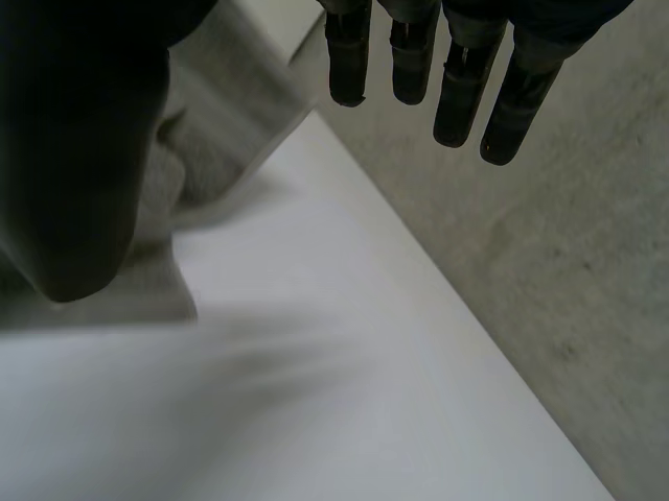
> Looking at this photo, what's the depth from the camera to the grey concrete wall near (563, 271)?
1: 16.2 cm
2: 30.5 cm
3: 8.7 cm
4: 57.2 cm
4
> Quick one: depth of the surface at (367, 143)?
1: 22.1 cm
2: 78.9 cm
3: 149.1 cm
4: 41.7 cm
2
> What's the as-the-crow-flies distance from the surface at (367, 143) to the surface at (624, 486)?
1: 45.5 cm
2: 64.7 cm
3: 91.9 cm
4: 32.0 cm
2
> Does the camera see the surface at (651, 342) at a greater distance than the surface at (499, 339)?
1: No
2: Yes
1
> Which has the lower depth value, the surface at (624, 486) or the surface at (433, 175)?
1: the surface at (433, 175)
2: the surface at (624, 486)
2
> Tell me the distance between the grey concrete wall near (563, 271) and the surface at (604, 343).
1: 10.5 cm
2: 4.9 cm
1
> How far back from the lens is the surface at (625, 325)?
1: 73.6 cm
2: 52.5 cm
2
